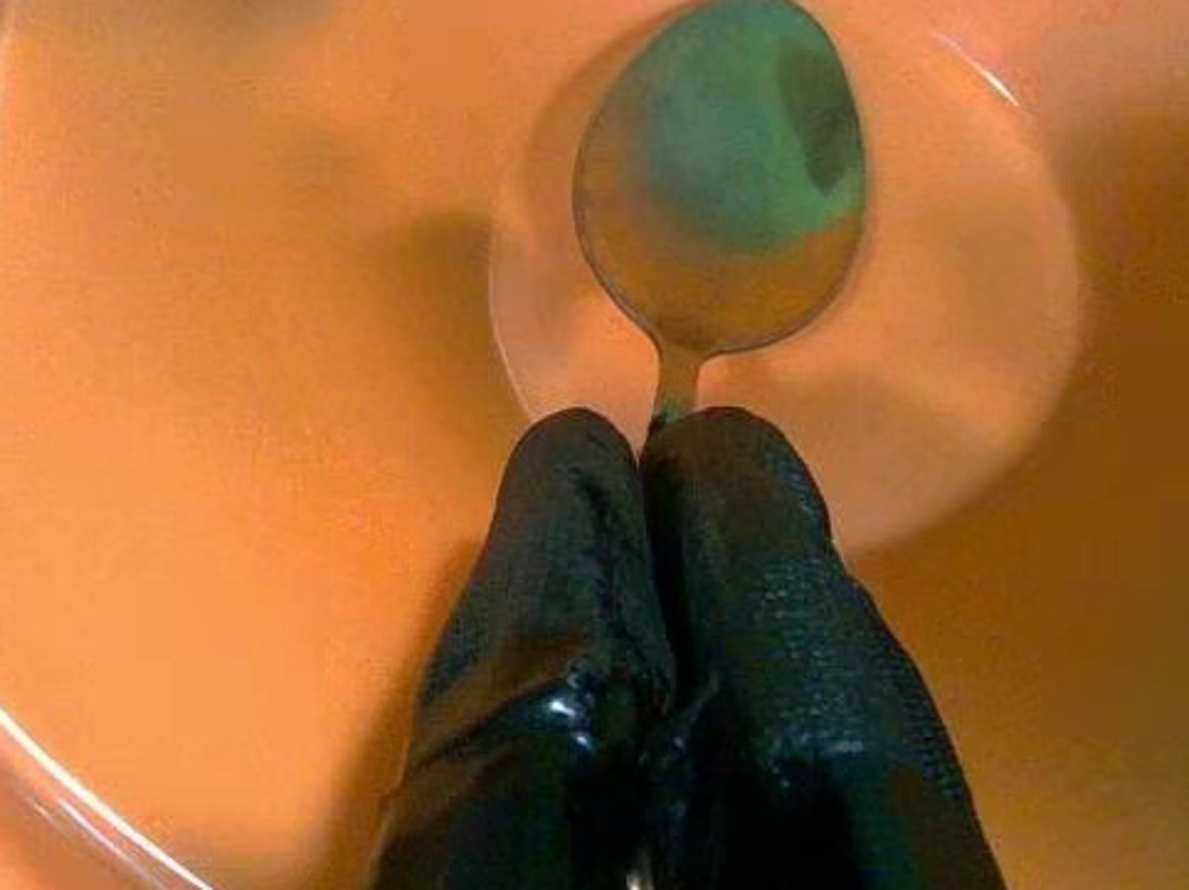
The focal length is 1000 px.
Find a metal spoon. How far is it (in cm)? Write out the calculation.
Position in the image: (728, 173)
Edge pixels: (654, 26), (793, 334)
Size in the image = sqrt((793 - 654)**2 + (334 - 26)**2) = 338 px
Actual size ~ 4.7 cm
Depth = focal length * actual size / size in the image = 1000 * 4.7 / 338 = 13.9 cm
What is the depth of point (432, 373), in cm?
13.1
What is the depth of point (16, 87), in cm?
9.9
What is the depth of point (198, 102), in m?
0.114
